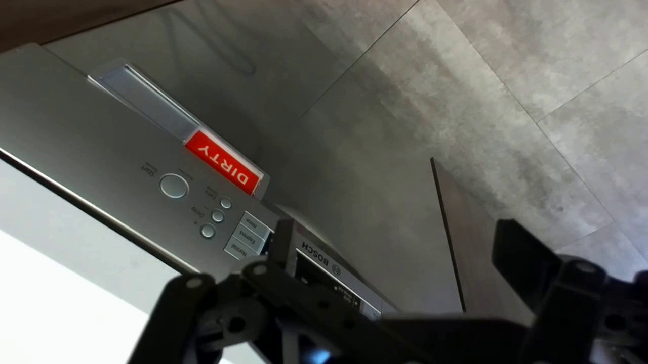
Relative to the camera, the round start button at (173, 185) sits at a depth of 29.4 centimetres.
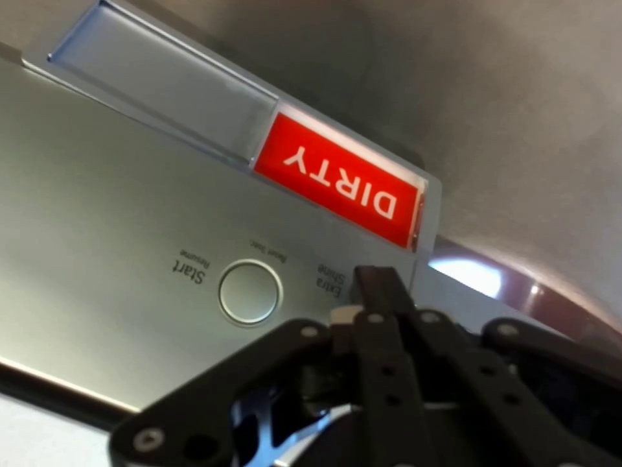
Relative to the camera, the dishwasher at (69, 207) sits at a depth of 15.2 centimetres.
